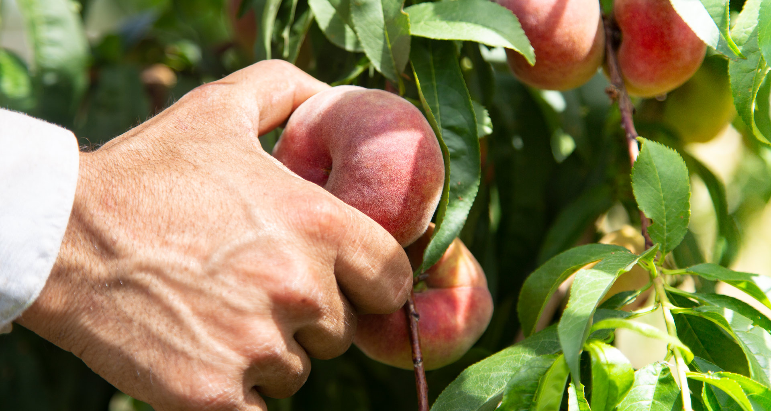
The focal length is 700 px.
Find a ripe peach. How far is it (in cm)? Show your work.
Location: (368, 155)
Endpoints: (298, 107), (438, 203)
Span in pixels = √((438 − 298)² + (203 − 107)²) = 170 px
Real span ≈ 6.1 cm
Depth = focal length × real span ÷ span in pixels = 700 × 6.1 ÷ 170 = 25.1 cm
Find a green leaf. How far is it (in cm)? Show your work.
Location: (451, 138)
Endpoints: (437, 261), (439, 41)
Span in pixels = √((439 − 437)² + (261 − 41)²) = 220 px
Real span ≈ 8.6 cm
Depth = focal length × real span ÷ span in pixels = 700 × 8.6 ÷ 220 = 27.4 cm
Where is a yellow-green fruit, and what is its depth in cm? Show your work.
Location: (697, 104)
Endpoints: (666, 125), (729, 82)
Span in pixels = √((729 − 666)² + (125 − 82)²) = 76 px
Real span ≈ 4.1 cm
Depth = focal length × real span ÷ span in pixels = 700 × 4.1 ÷ 76 = 37.8 cm
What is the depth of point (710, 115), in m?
0.375
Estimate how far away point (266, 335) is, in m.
0.227
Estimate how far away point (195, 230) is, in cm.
23.0
